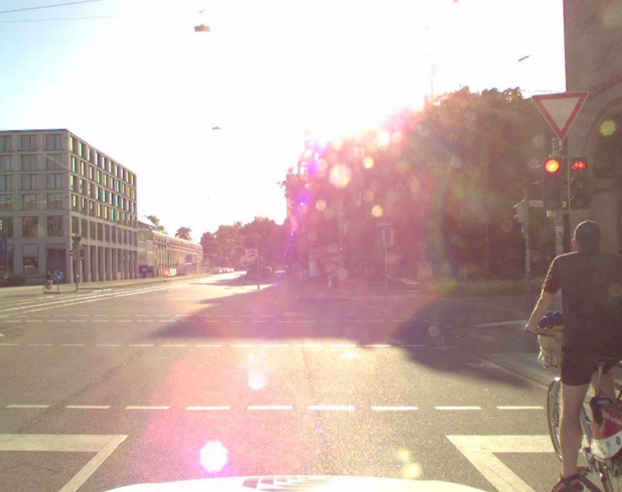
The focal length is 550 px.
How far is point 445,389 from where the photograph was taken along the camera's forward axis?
7.17 m

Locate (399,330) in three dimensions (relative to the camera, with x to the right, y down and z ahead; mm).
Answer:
(2155, 2120, 13917)

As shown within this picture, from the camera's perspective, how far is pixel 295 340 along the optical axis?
11888mm

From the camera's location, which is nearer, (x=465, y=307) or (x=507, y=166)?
(x=465, y=307)

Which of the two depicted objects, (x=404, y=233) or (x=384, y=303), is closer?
(x=384, y=303)

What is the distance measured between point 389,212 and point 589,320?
40.0 m

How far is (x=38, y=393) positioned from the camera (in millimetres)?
6818

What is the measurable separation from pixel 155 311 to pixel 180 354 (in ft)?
33.6

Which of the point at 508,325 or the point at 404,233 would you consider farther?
the point at 404,233

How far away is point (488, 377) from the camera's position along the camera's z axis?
802 centimetres

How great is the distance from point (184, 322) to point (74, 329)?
3025 mm

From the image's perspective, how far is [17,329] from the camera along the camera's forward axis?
13812 mm

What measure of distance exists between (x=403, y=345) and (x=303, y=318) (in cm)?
607

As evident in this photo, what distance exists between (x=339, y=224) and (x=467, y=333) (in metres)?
28.5

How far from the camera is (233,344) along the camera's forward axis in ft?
37.4

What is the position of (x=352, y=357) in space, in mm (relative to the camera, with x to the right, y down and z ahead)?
(691, 1966, 9789)

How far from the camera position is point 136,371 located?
27.3 ft

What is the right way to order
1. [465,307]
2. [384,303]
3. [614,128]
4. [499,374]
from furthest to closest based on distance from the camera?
[384,303] → [465,307] → [614,128] → [499,374]

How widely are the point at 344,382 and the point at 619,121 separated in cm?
995

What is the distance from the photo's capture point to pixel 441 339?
39.8ft

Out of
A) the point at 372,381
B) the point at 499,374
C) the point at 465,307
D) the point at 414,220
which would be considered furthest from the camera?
the point at 414,220

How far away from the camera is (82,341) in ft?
38.5

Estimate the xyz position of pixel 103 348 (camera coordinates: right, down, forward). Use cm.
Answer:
(-409, 199, 1050)
